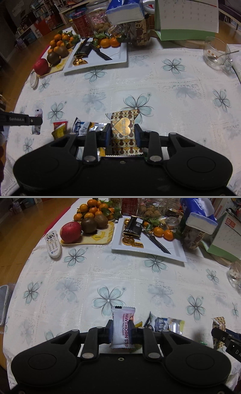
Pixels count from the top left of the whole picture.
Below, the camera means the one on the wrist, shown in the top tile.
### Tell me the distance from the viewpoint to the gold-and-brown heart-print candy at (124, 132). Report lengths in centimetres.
13.4 centimetres

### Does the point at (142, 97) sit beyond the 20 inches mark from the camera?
No

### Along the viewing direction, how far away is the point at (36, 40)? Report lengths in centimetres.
205.8 centimetres

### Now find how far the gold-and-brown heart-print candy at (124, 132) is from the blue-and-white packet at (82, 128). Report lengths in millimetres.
141 millimetres

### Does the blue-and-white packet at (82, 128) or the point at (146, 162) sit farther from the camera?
The blue-and-white packet at (82, 128)

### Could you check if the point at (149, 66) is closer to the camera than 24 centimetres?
No

